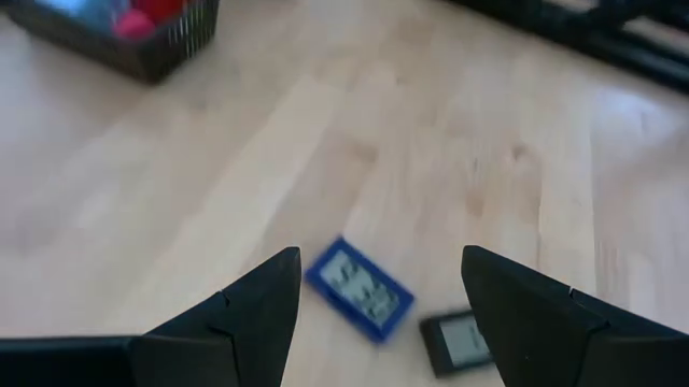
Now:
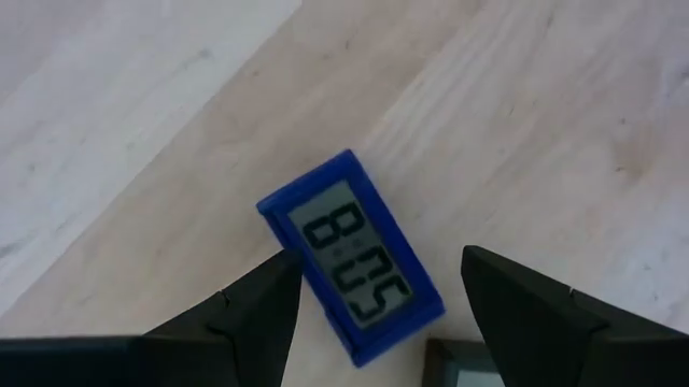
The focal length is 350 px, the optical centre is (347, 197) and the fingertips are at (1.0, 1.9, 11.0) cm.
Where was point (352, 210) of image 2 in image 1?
[350, 263]
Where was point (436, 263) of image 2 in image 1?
[408, 277]
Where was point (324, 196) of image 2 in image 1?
[334, 259]
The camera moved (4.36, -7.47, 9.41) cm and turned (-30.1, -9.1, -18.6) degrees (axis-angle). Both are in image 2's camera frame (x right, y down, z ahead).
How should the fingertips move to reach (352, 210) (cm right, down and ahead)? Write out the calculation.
Match in image 1: (350, 263)
Lens distortion: small
Corrected for the turn = (350, 263) rotated by (30.1, 9.1, 18.6) degrees = (417, 83)
Parallax in y = 83 - 210 = -127 px
Pixels from centre = 83 - 197 = -114 px
Depth = (focal length * move down - pixels from centre * move ahead) / parallax = (350 * (-7.47) - (-114) * 9.41) / (-127) = (-2614.5 - (-1072.74)) / (-127) = -1541.76 / (-127) = 12.1 cm
Right of the camera = (x - centre x) * depth / focal length = (352 - 347) * 12.1 / 350 = 0.2 cm
Down from the camera = (y - centre y) * depth / focal length = (210 - 197) * 12.1 / 350 = 0.4 cm
From the fingertips = (right, down, depth) - fingertips = (0.2, 0.4, 12.1) - (1.0, 1.9, 11.0) = (-0.8, -1.5, 1.1) cm
If I closed now, would that point be between the fingertips? no
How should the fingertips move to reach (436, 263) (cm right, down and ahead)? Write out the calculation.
Match in image 1: (408, 277)
Lens distortion: small
Corrected for the turn = (408, 277) rotated by (30.1, 9.1, 18.6) degrees = (469, 117)
Parallax in y = 117 - 263 = -146 px
Pixels from centre = 117 - 197 = -80 px
Depth = (focal length * move down - pixels from centre * move ahead) / parallax = (350 * (-7.47) - (-80) * 9.41) / (-146) = (-2614.5 - (-752.8)) / (-146) = -1861.7 / (-146) = 12.8 cm
Right of the camera = (x - centre x) * depth / focal length = (436 - 347) * 12.8 / 350 = 3.3 cm
Down from the camera = (y - centre y) * depth / focal length = (263 - 197) * 12.8 / 350 = 2.4 cm
From the fingertips = (right, down, depth) - fingertips = (3.3, 2.4, 12.8) - (1.0, 1.9, 11.0) = (2.3, 0.5, 1.8) cm
If I closed now, would that point be between the fingertips? maybe
